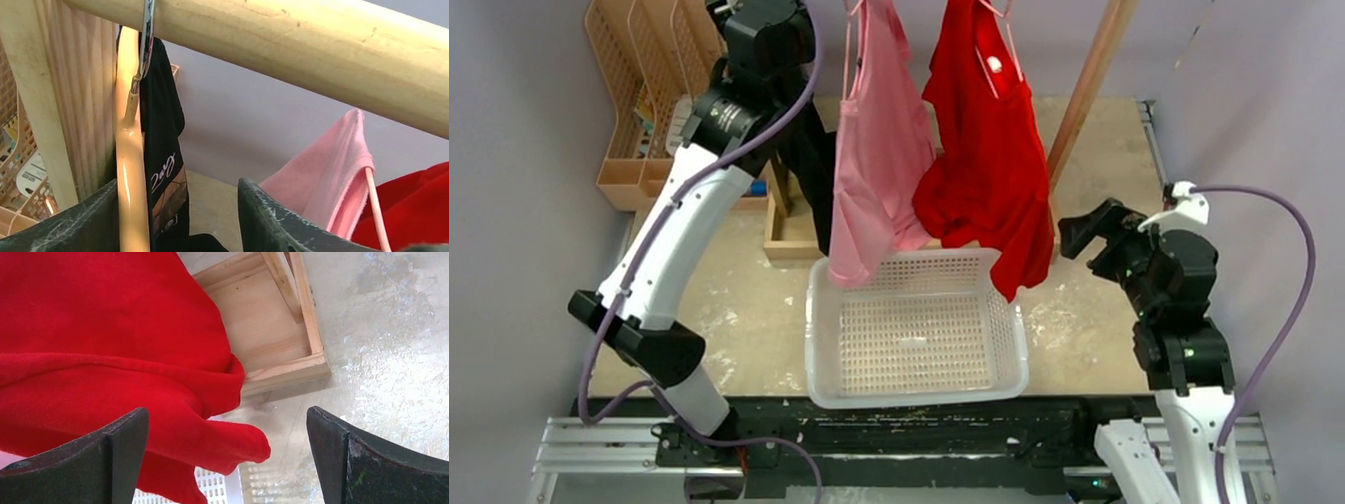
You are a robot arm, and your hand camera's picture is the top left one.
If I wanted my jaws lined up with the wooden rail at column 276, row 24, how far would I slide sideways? Estimate: 2.8 centimetres to the right.
